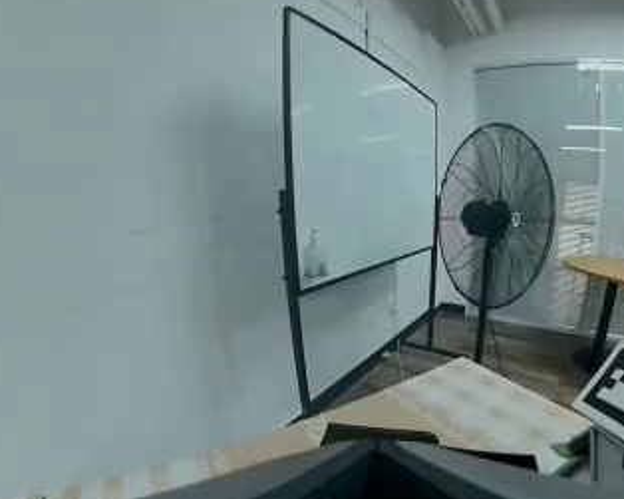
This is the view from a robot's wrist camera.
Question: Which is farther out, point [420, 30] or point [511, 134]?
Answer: Point [420, 30].

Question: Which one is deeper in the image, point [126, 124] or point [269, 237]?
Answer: Point [269, 237].

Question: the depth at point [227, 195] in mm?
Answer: 1083 millimeters.

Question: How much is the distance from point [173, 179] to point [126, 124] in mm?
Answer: 218 millimeters.

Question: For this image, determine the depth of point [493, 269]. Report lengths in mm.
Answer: 1179 millimeters.

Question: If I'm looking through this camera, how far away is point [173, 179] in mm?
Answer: 945 millimeters.

